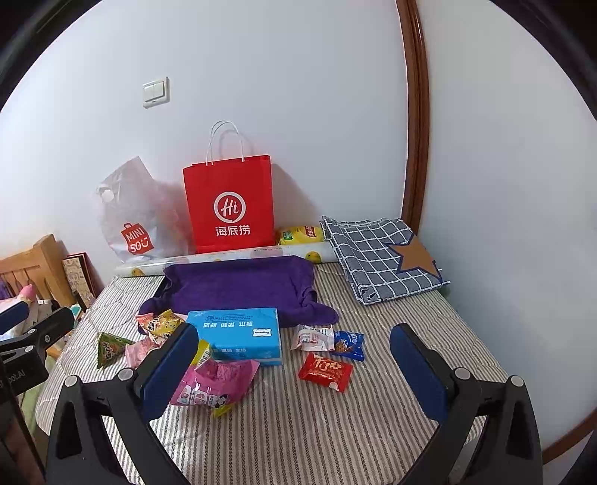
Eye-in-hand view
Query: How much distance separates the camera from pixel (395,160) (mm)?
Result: 648mm
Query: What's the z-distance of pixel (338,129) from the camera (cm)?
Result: 58.6cm
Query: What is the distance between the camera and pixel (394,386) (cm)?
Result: 28.0cm
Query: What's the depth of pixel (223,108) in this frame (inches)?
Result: 20.2in
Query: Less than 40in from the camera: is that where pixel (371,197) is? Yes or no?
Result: yes
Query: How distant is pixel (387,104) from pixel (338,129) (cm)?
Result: 18.9cm
